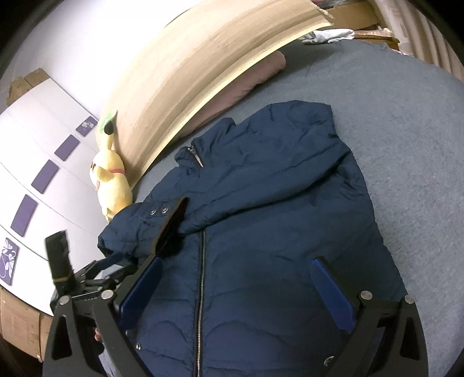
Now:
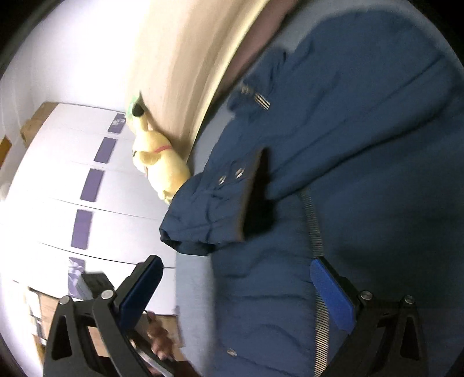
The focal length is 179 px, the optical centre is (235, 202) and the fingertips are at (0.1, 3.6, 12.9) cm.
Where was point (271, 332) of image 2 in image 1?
[167, 327]
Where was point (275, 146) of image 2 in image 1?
[193, 197]
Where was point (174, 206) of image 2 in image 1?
[114, 222]
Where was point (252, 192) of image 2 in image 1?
[167, 226]
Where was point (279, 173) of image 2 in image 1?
[189, 216]
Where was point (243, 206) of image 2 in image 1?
[160, 233]
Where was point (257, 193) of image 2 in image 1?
[174, 227]
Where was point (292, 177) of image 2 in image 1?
[195, 221]
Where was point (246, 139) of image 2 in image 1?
[179, 186]
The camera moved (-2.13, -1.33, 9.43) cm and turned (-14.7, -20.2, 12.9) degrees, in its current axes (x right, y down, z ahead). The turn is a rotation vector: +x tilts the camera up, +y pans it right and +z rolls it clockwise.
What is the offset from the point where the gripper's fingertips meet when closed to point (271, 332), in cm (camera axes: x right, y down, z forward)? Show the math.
In image 1: (167, 327)
Lens distortion: too large to triangulate
Depth by eye ≈ 15.4 cm
Right of the camera ≈ 3.9 cm
Down from the camera ≈ 14.1 cm
From the fingertips = (right, down, depth) − fingertips = (3.9, 14.1, 15.4) − (0.1, 3.6, 12.9) = (3.8, 10.5, 2.5) cm
If I closed now, would that point be between the fingertips? no
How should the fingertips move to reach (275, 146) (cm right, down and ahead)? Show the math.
In image 1: (193, 197)
Lens distortion: too large to triangulate
Depth by eye ≈ 20.2 cm
Right of the camera ≈ 4.9 cm
Down from the camera ≈ -6.8 cm
From the fingertips = (right, down, depth) − fingertips = (4.9, -6.8, 20.2) − (0.1, 3.6, 12.9) = (4.8, -10.4, 7.3) cm
If I closed now, would that point be between the fingertips? no
